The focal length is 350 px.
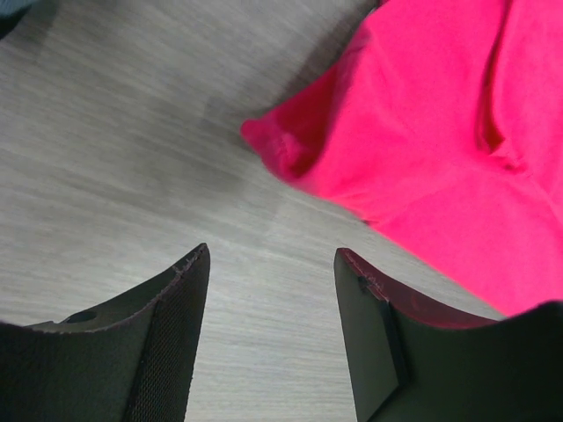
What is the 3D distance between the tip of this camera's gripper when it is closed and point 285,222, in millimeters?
59

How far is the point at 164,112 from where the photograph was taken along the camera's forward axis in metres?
0.158

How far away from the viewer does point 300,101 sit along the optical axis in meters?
0.183

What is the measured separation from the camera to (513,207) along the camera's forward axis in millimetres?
306

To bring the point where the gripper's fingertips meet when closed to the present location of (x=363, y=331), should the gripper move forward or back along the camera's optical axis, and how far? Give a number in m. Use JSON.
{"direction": "back", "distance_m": 0.048}

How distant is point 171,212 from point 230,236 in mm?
36

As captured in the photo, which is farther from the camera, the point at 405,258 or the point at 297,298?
the point at 405,258

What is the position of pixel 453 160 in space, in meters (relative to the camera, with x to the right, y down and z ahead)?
(0.125, -0.038, 0.251)

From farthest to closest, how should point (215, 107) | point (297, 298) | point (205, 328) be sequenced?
point (297, 298) → point (205, 328) → point (215, 107)

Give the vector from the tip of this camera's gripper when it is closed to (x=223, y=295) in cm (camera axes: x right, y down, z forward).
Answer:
(-3.1, 3.0, 5.3)

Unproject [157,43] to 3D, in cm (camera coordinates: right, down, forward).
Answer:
(-5.4, -7.3, 14.8)

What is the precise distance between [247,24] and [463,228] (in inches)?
8.97

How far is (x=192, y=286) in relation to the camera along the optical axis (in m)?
0.117

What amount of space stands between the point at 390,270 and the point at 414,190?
6.4 cm

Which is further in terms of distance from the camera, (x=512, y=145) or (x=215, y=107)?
(x=512, y=145)

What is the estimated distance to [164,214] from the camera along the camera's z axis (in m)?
0.173

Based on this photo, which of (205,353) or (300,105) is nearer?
(300,105)

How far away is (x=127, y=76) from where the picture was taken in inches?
5.79

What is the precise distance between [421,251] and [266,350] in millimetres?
139

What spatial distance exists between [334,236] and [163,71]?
13.9 centimetres

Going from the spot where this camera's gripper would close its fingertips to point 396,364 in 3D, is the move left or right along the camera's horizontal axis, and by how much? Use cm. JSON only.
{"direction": "right", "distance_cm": 2.9}

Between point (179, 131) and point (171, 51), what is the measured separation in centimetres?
3.5

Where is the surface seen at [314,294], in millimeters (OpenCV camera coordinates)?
(22, 55, 235)

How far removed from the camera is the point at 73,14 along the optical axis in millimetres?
133

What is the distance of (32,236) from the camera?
0.149 meters

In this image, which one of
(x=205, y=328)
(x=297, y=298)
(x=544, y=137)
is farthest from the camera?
(x=544, y=137)

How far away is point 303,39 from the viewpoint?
17.7 cm
